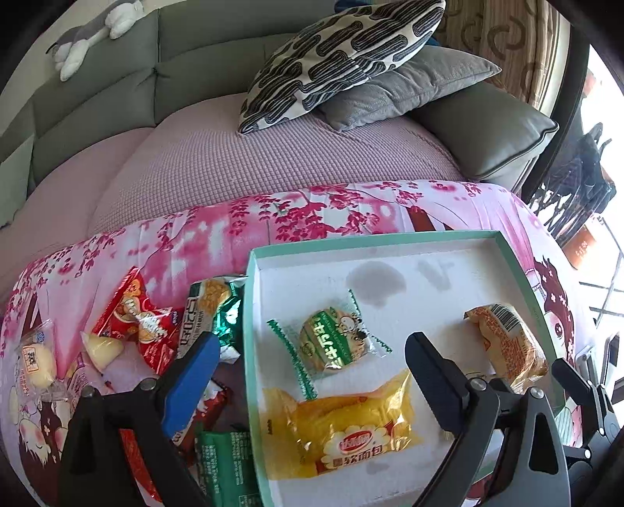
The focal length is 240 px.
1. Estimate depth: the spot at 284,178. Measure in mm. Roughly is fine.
Approximately 312 millimetres.
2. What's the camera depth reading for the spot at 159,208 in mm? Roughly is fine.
Approximately 294 millimetres.
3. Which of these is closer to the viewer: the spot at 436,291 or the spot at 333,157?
The spot at 436,291.
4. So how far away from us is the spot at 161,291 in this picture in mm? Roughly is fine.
Approximately 212 millimetres.
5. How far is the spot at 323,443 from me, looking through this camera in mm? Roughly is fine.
Approximately 106 millimetres.
